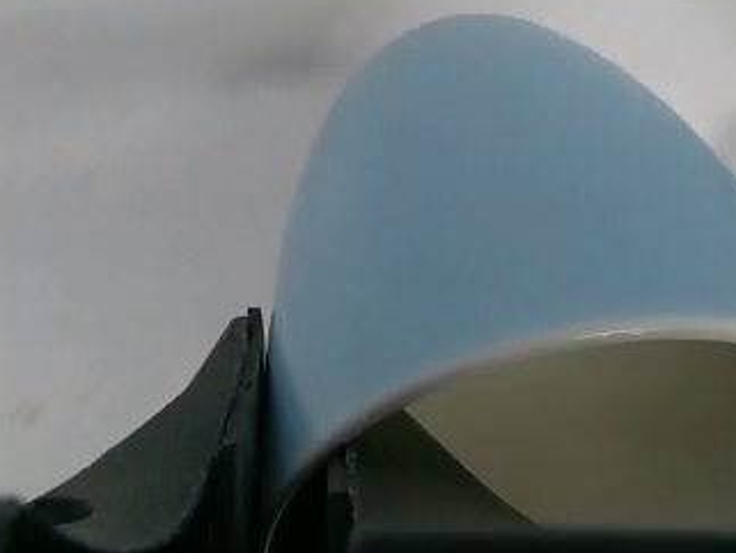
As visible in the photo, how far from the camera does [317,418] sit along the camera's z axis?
101 millimetres

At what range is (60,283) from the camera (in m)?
0.301

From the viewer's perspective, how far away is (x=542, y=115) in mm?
129

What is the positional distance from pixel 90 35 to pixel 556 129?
20.0 centimetres

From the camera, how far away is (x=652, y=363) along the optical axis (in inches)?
5.95

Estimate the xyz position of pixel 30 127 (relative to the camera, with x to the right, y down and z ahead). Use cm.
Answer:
(-10.7, -4.7, 28.0)

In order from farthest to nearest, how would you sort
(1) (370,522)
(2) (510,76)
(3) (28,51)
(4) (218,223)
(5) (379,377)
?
(4) (218,223), (3) (28,51), (2) (510,76), (5) (379,377), (1) (370,522)

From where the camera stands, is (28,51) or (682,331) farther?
(28,51)

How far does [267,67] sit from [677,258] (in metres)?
0.232

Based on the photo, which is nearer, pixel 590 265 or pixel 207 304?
pixel 590 265

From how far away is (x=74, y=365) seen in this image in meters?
0.314

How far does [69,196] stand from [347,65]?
109mm

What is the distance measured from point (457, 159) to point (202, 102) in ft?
0.653

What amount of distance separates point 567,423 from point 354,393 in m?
0.071

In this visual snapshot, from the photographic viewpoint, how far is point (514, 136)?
125mm

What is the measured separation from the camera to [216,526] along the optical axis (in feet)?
0.262

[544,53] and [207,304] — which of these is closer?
[544,53]

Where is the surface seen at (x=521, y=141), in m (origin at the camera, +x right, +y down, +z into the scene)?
(0.021, -0.019, 0.123)

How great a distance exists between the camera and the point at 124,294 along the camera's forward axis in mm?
314

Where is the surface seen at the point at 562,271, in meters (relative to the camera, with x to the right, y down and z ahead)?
(0.021, -0.001, 0.100)

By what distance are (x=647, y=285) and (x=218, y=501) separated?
0.050 metres

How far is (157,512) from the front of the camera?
76 mm

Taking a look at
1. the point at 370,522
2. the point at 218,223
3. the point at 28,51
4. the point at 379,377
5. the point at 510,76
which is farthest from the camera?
the point at 218,223
